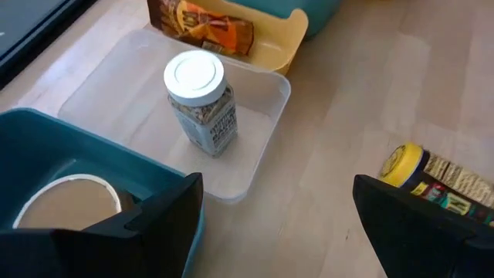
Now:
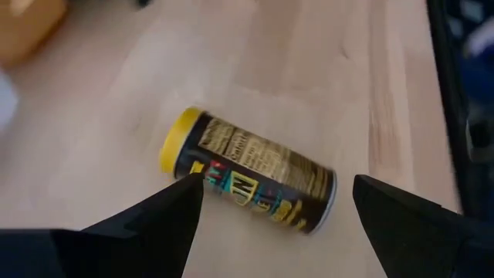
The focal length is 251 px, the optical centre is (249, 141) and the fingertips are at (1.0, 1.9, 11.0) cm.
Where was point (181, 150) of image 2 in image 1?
[412, 174]
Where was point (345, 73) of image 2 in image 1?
out of view
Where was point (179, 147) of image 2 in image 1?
[410, 171]
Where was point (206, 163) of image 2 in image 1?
[429, 184]
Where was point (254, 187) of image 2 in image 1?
[467, 207]
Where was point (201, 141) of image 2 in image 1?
[425, 169]
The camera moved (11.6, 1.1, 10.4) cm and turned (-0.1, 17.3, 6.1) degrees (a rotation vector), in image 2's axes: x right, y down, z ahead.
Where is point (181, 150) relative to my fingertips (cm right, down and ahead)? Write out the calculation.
In image 1: (412, 174)
Lens distortion: small
Without the rotation = (412, 174) rotated by (0.1, -17.3, -6.1) degrees = (322, 158)
Parallax in x = 322 − 181 = 141 px
Pixels from centre = 322 − 249 = 73 px
Depth = (focal length × move right − pixels from centre × move ahead) ÷ parallax = (251 × 11.6 − 73 × 10.4) ÷ 141 = (2911.6 − 759.2) ÷ 141 = 2152.4 ÷ 141 = 15.3 cm
Right of the camera = (x − centre x) × depth ÷ focal length = (181 − 249) × 15.3 ÷ 251 = -4.1 cm
Down from the camera = (y − centre y) × depth ÷ focal length = (150 − 141) × 15.3 ÷ 251 = 0.5 cm
From the fingertips = (right, down, depth) − fingertips = (-4.1, 0.5, 15.3) − (1.0, 1.9, 11.0) = (-5.1, -1.4, 4.3) cm
Between the fingers? no
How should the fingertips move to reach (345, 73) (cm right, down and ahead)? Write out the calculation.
In image 1: out of view, so can't triangulate
Depth ≈ 27.4 cm
Right of the camera = (x − centre x) × depth ÷ focal length = (345 − 249) × 27.4 ÷ 251 = 10.5 cm
Down from the camera = (y − centre y) × depth ÷ focal length = (73 − 141) × 27.4 ÷ 251 = -7.4 cm
From the fingertips = (right, down, depth) − fingertips = (10.5, -7.4, 27.4) − (1.0, 1.9, 11.0) = (9.5, -9.3, 16.4) cm
Between the fingers? no
